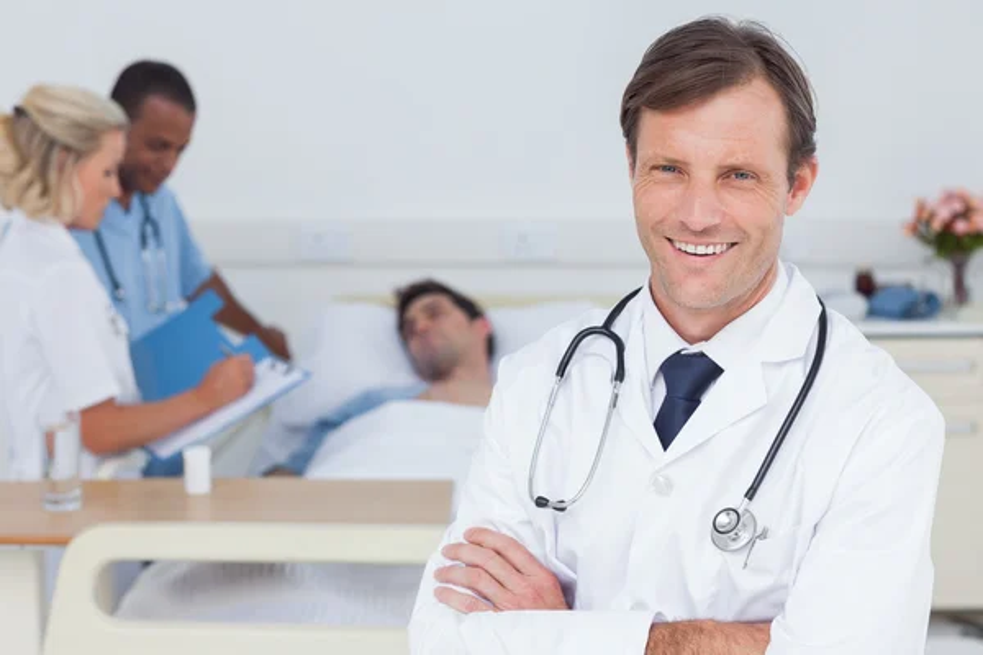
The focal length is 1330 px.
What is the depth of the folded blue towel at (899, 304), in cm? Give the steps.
Edges: (867, 302), (941, 302)
True span ≈ 18.1 cm
Apparent span = 941 − 867 = 74 px
Depth = focal length × true span / apparent span = 1330 × 18.1 / 74 = 325.3 cm
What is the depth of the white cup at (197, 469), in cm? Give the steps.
Edges: (196, 445), (197, 495)
True span ≈ 8.0 cm
Apparent span = √((197 − 196)² + (495 − 445)²) = 50 px
Depth = focal length × true span / apparent span = 1330 × 8.0 / 50 = 212.8 cm
